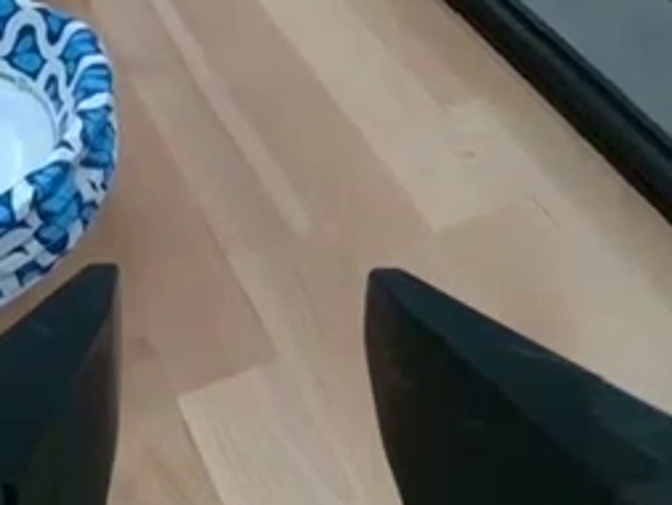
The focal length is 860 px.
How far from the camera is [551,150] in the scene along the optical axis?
426mm

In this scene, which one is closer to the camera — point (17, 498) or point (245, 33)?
point (17, 498)

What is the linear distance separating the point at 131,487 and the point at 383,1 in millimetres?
308

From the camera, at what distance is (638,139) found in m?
0.427

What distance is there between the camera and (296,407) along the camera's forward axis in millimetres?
330

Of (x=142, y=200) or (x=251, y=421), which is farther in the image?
(x=142, y=200)

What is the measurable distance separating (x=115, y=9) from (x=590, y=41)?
1.587 metres

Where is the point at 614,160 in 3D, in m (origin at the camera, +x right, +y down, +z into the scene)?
(0.126, -0.044, 0.432)

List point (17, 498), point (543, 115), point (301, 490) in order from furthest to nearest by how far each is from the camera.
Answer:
1. point (543, 115)
2. point (301, 490)
3. point (17, 498)

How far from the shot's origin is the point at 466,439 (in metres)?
0.085

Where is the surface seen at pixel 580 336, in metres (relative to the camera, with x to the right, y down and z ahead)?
(0.091, 0.031, 0.363)

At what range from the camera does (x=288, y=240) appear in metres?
0.375

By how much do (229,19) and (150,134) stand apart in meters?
0.099

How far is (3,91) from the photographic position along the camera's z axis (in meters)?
0.364

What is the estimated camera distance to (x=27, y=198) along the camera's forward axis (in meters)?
0.280

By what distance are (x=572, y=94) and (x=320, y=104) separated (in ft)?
0.398

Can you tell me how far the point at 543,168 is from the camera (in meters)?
0.418

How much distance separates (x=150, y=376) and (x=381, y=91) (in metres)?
0.193

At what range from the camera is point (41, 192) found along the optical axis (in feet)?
0.930

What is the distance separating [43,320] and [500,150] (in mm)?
358

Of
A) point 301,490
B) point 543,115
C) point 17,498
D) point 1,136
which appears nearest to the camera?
point 17,498

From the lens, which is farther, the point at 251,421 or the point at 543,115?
the point at 543,115

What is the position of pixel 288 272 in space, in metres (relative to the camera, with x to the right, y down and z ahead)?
(-0.021, 0.008, 0.364)
